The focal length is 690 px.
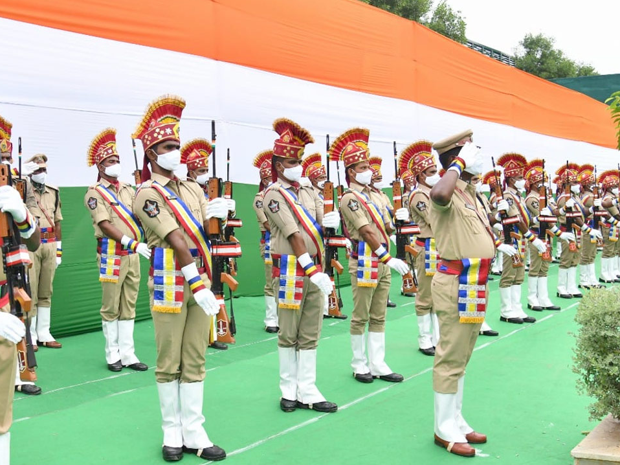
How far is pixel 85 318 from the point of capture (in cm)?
852

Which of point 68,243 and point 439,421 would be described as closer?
point 439,421

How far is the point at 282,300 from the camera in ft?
18.3

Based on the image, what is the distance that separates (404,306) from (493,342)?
2.72 metres

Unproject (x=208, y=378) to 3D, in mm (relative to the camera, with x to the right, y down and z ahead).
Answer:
(-977, 1400, 6540)

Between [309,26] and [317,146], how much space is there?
6.77 ft

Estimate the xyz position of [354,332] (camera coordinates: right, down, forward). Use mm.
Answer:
(425, 947, 6481)

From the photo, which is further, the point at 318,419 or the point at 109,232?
the point at 109,232

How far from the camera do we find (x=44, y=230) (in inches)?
295

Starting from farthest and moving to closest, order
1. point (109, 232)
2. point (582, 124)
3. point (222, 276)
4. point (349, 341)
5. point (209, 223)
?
point (582, 124), point (349, 341), point (109, 232), point (222, 276), point (209, 223)

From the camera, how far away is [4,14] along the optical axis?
7659 mm

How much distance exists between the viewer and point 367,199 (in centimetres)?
640

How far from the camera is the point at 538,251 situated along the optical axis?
1004cm

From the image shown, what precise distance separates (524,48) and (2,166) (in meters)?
43.1

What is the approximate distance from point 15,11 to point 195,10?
9.00ft

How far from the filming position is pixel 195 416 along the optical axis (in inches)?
180

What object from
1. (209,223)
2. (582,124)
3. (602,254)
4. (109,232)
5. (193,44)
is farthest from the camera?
(582,124)

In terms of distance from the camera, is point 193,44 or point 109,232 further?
point 193,44

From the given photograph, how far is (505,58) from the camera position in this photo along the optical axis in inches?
1408

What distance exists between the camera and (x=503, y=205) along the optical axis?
884 centimetres

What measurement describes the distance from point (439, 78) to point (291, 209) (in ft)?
35.4

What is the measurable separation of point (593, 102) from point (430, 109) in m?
11.2

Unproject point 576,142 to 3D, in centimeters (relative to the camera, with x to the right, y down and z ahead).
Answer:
(842, -285, 2189)
